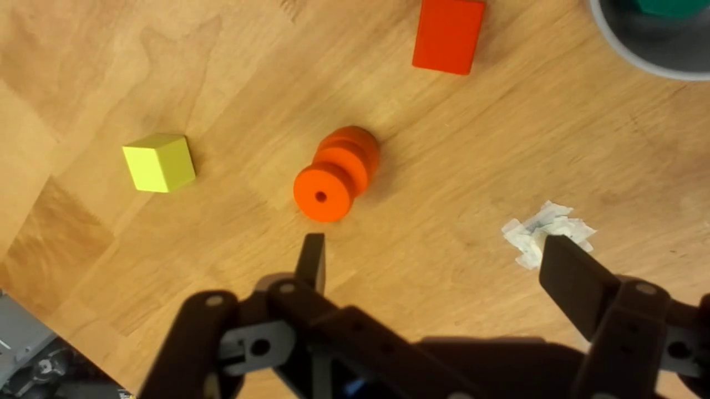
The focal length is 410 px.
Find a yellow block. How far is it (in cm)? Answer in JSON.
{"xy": [158, 164], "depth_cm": 28.1}
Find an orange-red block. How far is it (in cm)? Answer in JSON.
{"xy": [449, 38], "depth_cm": 18.8}
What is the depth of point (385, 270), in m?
0.307
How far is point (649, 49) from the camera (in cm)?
16.8
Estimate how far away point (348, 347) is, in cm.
8.5
